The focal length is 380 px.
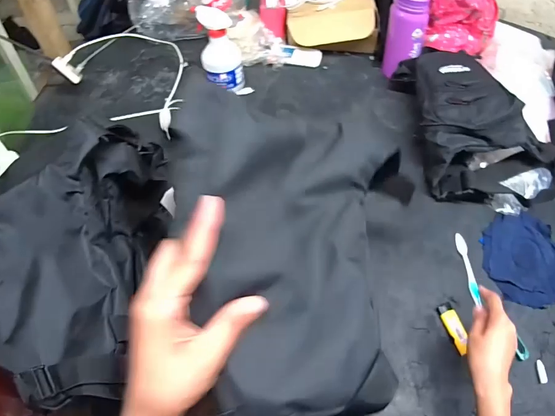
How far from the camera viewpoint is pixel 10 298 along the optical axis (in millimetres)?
329

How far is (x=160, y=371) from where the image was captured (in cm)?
21.2

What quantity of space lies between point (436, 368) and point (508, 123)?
41.2 cm

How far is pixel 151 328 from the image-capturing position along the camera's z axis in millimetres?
211

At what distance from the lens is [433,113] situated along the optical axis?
1.986 feet

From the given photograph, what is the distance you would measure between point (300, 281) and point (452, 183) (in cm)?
43.3

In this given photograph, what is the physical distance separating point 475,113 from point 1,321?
73.6 centimetres

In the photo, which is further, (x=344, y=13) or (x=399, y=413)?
(x=344, y=13)

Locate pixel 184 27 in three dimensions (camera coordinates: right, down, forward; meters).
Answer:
(-0.229, -0.457, 0.859)

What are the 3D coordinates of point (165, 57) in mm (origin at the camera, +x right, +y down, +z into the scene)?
(-270, -368, 841)

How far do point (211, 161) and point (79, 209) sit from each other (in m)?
0.209

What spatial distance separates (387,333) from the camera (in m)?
0.484

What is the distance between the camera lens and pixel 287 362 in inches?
9.60

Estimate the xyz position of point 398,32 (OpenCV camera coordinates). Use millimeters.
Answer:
(249, -356, 680)

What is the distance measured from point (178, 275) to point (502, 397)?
1.264 feet

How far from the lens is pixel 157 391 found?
0.214 metres

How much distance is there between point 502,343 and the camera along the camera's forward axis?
0.370 m

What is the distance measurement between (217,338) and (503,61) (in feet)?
2.796

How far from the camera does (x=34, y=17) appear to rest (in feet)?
2.796
